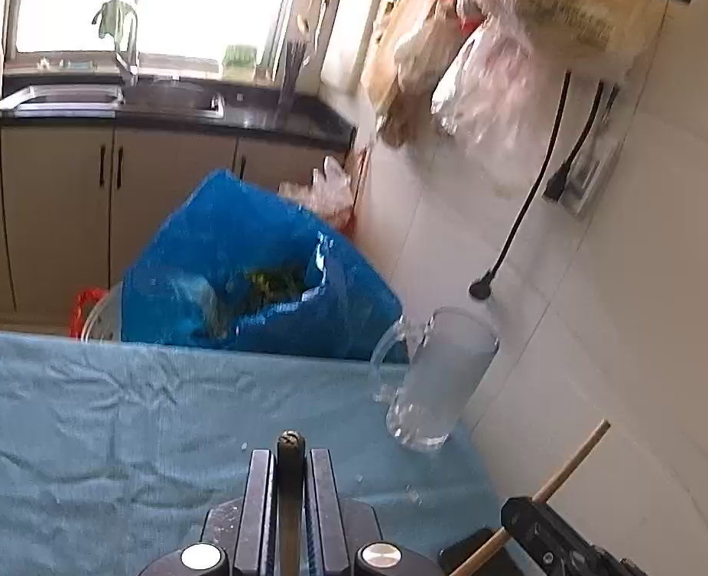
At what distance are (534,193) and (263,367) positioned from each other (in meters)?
0.449

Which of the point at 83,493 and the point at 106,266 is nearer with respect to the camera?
the point at 83,493

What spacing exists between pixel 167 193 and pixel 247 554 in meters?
1.410

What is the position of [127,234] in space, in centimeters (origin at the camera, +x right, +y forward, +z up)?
(-70.7, 135.5, 18.4)

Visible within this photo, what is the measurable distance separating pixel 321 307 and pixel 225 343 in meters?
0.144

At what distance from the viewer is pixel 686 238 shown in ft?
1.363

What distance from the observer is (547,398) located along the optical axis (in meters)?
0.594

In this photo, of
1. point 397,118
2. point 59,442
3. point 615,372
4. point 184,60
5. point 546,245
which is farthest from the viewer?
point 184,60

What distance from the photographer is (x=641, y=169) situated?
1.564ft

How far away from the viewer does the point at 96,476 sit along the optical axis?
0.358m

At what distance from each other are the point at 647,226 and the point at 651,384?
6.96 inches

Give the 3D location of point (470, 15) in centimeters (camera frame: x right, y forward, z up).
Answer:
(19.1, 62.3, 42.1)

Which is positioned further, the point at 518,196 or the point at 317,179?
the point at 317,179

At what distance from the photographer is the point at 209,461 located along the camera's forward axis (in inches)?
16.53

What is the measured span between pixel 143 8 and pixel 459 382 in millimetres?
1846

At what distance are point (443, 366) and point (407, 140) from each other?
2.267 feet

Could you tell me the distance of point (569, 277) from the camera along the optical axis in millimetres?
583

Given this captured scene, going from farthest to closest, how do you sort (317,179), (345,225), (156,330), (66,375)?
(345,225) → (317,179) → (156,330) → (66,375)

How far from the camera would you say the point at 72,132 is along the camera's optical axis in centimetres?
113.7

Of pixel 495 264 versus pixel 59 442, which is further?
pixel 495 264

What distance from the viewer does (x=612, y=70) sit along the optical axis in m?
0.447

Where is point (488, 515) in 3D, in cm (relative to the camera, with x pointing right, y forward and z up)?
(15.7, 46.3, -24.6)

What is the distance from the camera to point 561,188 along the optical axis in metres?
0.587
